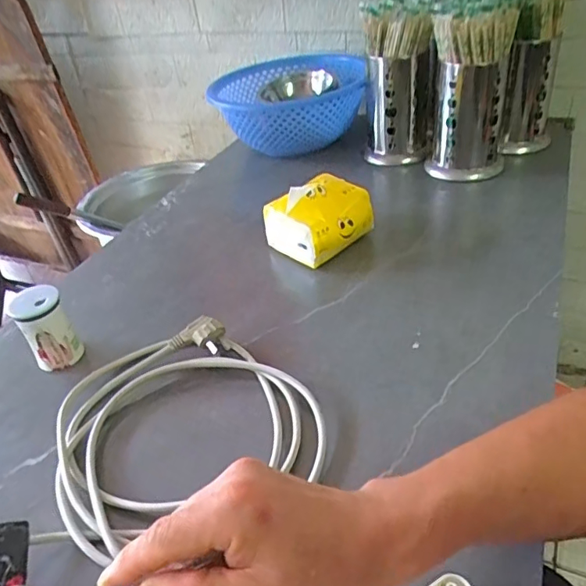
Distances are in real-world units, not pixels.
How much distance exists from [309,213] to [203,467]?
31.2 centimetres

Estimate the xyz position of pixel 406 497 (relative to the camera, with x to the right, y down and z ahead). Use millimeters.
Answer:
(62, 112, 284)

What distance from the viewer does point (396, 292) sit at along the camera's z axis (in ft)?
1.94

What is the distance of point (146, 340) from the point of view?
22.71 inches

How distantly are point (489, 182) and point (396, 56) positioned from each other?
0.23 meters

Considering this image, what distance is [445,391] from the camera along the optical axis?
1.532ft

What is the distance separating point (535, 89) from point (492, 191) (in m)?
0.25

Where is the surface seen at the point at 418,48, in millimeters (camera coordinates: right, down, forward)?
(180, -350, 745)

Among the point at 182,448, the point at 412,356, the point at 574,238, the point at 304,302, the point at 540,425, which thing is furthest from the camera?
the point at 574,238

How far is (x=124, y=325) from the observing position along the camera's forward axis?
604 millimetres

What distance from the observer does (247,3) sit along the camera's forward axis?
0.98 m

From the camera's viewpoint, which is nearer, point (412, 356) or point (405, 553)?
point (405, 553)

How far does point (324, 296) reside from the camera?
59.5 cm

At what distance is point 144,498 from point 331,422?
6.42 inches

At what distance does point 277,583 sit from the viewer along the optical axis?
243mm

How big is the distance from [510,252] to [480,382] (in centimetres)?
24.3

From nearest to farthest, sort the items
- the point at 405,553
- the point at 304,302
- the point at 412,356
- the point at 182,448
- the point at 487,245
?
the point at 405,553 → the point at 182,448 → the point at 412,356 → the point at 304,302 → the point at 487,245

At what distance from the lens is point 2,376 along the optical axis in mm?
549

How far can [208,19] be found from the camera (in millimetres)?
1029

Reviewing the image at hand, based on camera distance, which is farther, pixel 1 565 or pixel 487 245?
pixel 487 245

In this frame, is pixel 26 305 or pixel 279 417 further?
pixel 26 305

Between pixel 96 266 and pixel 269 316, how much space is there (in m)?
0.27

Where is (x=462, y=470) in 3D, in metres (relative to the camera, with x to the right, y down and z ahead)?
(0.097, 0.102, 0.299)
